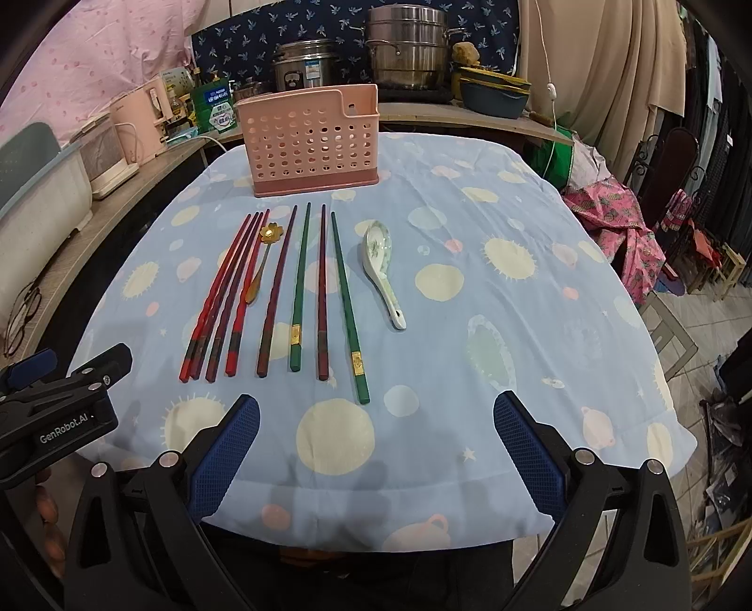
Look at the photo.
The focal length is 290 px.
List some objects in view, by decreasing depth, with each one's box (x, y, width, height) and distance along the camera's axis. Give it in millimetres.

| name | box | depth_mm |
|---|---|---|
| pink plastic basket | [235, 84, 144, 113] | 326 |
| gold metal spoon | [245, 223, 39, 82] | 308 |
| white ceramic spoon | [362, 221, 44, 109] | 288 |
| green chopstick | [290, 202, 21, 170] | 215 |
| red chopstick | [257, 205, 41, 172] | 212 |
| red chopstick | [225, 209, 45, 167] | 212 |
| red chopstick | [317, 204, 12, 177] | 210 |
| red chopstick | [205, 213, 56, 170] | 208 |
| red chopstick | [189, 223, 63, 157] | 208 |
| red chopstick | [179, 214, 72, 169] | 201 |
| green chopstick | [331, 211, 39, 193] | 197 |

